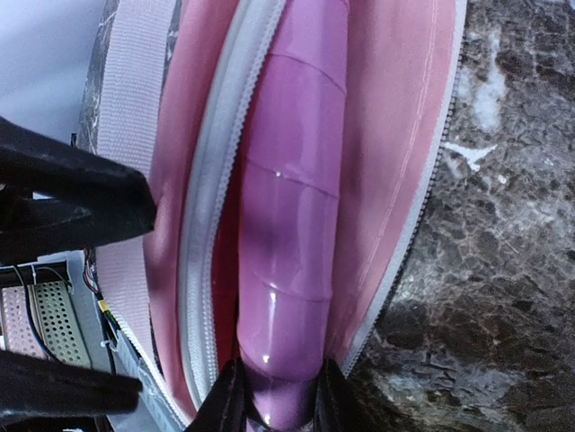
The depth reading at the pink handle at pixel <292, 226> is 7.1 centimetres.
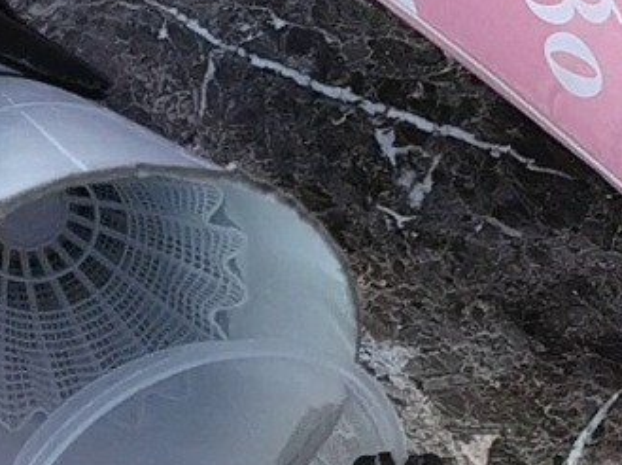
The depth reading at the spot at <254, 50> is 33.5 centimetres.
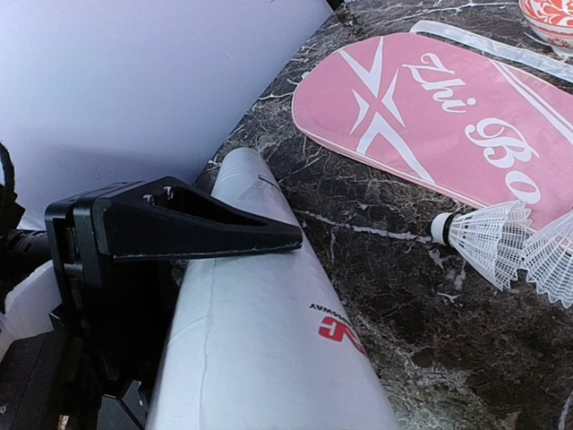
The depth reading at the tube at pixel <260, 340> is 7.2 centimetres.
